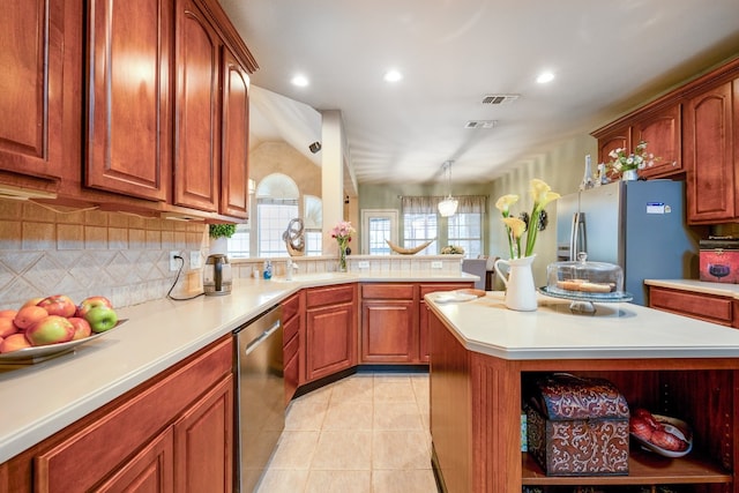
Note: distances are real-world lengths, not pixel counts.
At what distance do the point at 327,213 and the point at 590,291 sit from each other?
2.73 meters

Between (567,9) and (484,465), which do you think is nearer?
(484,465)

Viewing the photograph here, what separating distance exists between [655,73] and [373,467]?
3.93 meters

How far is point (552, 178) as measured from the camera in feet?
16.6

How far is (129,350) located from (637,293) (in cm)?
356

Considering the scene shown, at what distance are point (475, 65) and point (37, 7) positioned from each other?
274 centimetres

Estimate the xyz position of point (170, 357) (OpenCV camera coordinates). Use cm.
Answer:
(-55, 31, 84)

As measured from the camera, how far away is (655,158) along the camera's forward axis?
288cm

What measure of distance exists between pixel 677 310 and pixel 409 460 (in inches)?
95.4

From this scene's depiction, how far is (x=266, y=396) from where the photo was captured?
5.18 ft

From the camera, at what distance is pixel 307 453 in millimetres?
1782

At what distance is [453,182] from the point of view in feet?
25.8

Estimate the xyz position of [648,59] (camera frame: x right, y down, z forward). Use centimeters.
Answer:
(232, -156, 255)

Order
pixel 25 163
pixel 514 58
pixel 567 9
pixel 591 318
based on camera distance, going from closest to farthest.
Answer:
pixel 25 163, pixel 591 318, pixel 567 9, pixel 514 58

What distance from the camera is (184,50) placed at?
4.58 feet

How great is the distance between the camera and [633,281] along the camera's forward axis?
2695mm

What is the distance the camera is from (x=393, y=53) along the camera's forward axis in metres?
2.47

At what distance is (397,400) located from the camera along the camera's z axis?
240 cm

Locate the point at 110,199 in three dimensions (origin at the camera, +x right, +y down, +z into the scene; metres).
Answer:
(-0.90, -0.16, 1.06)

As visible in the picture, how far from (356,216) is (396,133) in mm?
3653

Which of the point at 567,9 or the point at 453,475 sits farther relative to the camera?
the point at 567,9

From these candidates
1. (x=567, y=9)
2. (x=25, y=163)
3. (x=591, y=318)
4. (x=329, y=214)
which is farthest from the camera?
(x=329, y=214)

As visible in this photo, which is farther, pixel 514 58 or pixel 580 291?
pixel 514 58
